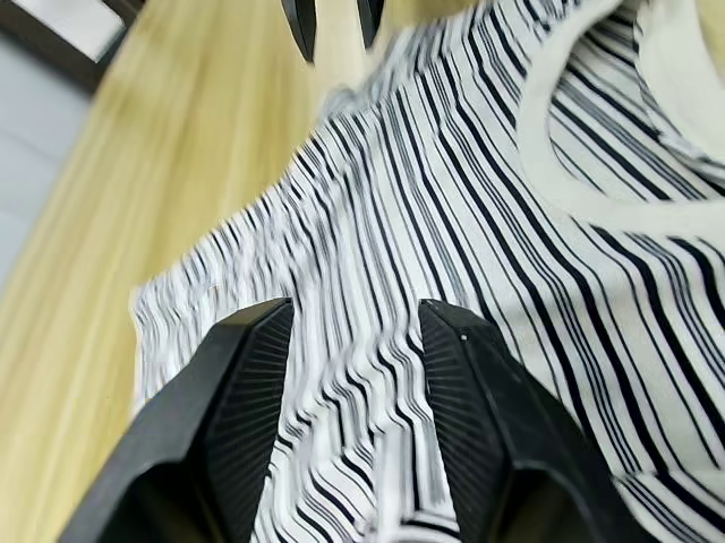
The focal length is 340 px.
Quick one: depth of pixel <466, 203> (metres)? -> roughly 0.187 m
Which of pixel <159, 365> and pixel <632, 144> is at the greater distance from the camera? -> pixel <159, 365>
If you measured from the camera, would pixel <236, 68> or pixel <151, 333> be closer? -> pixel <151, 333>
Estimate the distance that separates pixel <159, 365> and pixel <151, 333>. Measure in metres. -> roughly 0.044 m
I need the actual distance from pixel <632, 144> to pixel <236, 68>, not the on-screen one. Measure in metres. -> roughly 0.499 m
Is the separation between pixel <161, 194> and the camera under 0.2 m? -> no
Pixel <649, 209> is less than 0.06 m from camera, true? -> no
